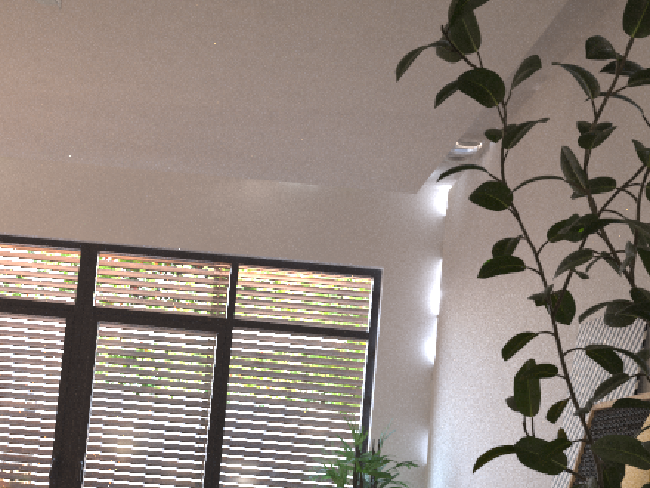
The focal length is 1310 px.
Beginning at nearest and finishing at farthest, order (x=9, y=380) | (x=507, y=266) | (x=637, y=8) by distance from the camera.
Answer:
1. (x=637, y=8)
2. (x=507, y=266)
3. (x=9, y=380)

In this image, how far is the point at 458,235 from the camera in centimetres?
974

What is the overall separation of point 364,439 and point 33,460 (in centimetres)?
261

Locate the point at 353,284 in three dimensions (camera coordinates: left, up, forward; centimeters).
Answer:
(-22, -32, 1036)

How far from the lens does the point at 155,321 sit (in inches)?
396

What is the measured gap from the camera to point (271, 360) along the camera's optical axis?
10171 mm

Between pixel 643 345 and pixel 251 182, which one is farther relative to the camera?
pixel 251 182

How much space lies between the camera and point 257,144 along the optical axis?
8932 millimetres

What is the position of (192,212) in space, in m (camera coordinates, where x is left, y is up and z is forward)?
(1.02, 0.25, 10.15)

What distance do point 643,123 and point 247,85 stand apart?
2.58 metres

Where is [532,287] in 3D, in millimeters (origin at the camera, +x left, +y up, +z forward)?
(-1139, -250, 7456)

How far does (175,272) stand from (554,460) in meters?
5.92

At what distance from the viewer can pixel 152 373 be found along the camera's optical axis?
1005cm

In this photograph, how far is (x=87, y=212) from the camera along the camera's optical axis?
10.1 m

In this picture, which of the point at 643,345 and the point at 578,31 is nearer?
the point at 643,345

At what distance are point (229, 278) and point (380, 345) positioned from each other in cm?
128

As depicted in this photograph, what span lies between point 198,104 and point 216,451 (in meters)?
3.03

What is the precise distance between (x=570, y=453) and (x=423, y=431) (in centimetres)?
395

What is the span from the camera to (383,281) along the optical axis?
33.5ft

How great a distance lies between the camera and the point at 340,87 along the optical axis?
766cm

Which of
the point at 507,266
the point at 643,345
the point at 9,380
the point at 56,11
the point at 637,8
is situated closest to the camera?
the point at 637,8

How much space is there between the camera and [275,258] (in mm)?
10180
